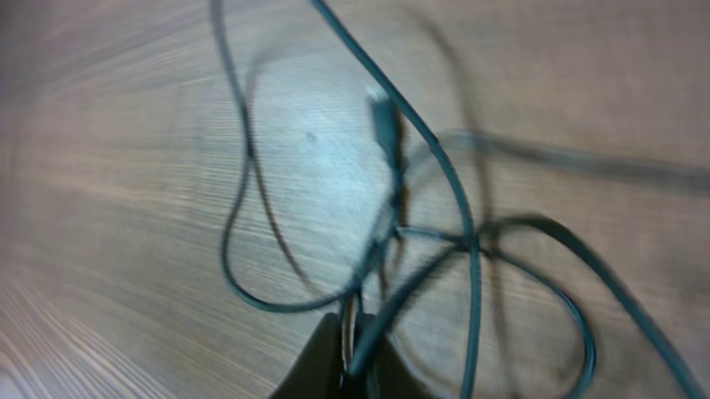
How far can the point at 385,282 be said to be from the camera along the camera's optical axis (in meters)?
0.174

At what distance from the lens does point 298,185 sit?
0.208m

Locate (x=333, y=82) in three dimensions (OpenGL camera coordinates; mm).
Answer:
(-10, 65, -203)

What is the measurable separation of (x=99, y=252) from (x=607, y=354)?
377 mm

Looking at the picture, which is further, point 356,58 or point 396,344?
point 356,58

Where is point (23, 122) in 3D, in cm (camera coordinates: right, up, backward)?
(-42.9, 9.9, -46.6)

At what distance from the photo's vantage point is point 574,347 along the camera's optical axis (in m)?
0.131

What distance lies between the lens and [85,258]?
1.109ft

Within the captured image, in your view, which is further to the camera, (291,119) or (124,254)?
(124,254)

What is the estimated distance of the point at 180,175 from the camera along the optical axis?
27.1cm

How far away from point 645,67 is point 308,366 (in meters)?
0.152

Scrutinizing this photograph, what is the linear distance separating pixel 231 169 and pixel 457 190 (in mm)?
152

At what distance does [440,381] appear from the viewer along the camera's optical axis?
155 mm

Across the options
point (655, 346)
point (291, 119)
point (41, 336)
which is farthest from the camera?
point (41, 336)

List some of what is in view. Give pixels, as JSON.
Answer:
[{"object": "crossing strands", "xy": [466, 223]}]

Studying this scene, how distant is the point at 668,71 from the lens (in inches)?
4.92

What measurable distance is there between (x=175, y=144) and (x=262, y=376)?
182 mm

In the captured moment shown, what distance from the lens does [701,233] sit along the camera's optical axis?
11.6 cm
